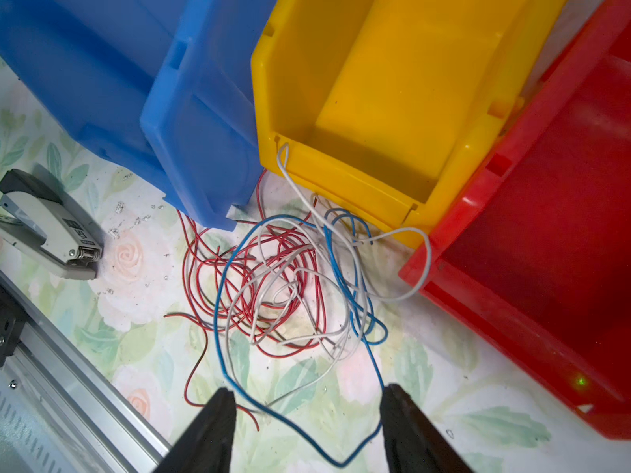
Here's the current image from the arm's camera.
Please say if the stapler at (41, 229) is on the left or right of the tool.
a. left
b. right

a.

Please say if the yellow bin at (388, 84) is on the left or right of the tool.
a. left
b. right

b.

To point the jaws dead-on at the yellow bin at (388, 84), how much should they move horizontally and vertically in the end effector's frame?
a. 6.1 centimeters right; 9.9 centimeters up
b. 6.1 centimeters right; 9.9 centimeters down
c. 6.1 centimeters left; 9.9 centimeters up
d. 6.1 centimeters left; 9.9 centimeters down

a.

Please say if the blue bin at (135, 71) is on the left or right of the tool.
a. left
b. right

a.

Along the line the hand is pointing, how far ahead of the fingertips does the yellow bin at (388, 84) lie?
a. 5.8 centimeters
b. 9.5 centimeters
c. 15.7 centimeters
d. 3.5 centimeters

c.

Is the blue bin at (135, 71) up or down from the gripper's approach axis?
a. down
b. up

b.

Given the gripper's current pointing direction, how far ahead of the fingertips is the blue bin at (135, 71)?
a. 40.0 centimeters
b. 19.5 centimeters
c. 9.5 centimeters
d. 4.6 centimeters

b.

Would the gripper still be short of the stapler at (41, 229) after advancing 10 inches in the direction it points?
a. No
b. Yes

a.

